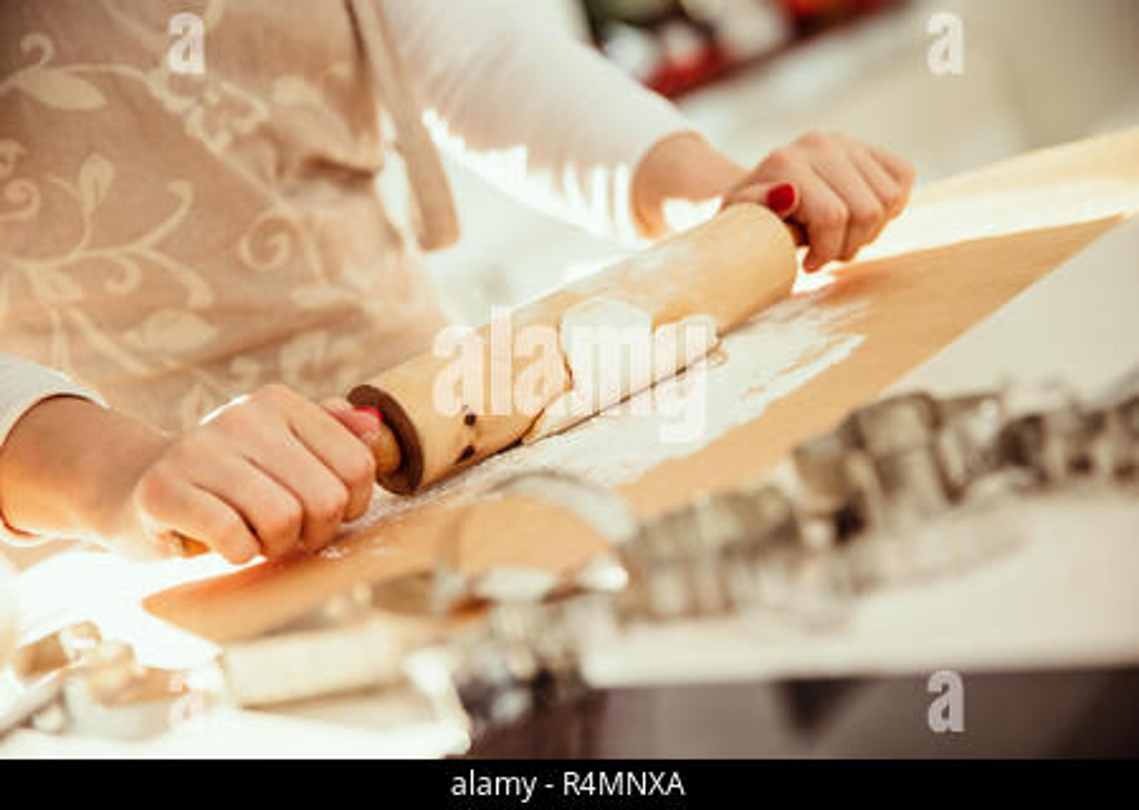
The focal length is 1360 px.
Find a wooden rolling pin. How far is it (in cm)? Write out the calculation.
Position in the image: (644, 282)
Edges: (375, 449), (790, 231)
Apparent size = √((790 − 375)² + (449 − 231)²) = 469 px
Real size ≈ 23.0 cm
Distance from the camera = focal length × real size ÷ apparent size = 1360 × 23.0 ÷ 469 = 66.7 cm
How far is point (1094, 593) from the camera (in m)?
0.38
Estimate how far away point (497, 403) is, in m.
0.60
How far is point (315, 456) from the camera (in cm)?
54.0
